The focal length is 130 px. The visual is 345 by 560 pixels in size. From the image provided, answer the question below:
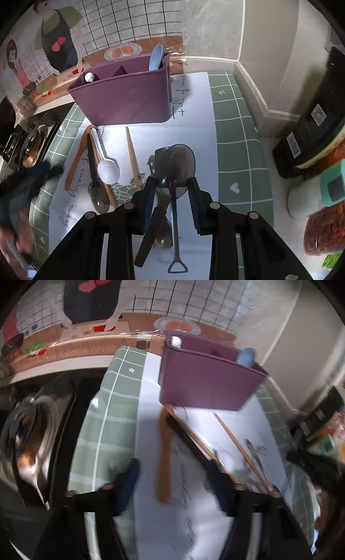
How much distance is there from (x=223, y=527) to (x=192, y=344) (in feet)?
0.948

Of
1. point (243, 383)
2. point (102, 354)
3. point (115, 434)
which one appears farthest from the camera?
point (102, 354)

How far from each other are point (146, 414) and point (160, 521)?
0.154m

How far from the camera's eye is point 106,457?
0.488 ft

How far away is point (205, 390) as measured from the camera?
0.200 metres

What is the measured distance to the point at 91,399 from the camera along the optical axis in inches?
7.62

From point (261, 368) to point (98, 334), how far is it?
38.7cm

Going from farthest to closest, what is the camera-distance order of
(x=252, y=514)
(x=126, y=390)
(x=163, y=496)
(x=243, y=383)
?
(x=126, y=390)
(x=243, y=383)
(x=163, y=496)
(x=252, y=514)

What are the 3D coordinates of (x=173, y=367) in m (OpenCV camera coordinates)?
(0.001, -0.076, 0.161)

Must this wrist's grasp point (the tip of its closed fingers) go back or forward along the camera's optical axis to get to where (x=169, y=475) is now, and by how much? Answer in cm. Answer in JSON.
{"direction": "forward", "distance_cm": 3.2}

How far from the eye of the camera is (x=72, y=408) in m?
0.174

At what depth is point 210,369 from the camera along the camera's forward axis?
0.167 m

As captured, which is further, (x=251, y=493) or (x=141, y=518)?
(x=141, y=518)

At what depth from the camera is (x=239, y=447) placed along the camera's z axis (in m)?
0.210

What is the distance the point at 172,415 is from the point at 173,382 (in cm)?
5.0

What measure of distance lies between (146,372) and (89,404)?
0.136 m

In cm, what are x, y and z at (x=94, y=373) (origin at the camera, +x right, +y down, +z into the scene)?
(-16.8, -11.2, 23.1)

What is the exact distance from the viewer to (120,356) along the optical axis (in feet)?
0.825

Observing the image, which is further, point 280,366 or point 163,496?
point 280,366

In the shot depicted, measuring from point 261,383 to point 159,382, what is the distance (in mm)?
188

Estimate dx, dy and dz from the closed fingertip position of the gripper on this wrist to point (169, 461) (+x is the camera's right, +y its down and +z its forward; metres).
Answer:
(-0.004, 0.013, 0.043)

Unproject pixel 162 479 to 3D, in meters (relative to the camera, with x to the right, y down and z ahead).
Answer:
(-0.014, 0.068, 0.157)

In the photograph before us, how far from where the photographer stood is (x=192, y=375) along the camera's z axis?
0.173 meters

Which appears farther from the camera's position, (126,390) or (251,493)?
(126,390)

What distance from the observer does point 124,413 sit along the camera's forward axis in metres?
0.195

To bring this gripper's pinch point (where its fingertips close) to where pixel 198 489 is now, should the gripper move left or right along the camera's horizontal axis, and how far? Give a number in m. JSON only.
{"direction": "right", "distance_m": 0.034}

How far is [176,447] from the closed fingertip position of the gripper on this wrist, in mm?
57
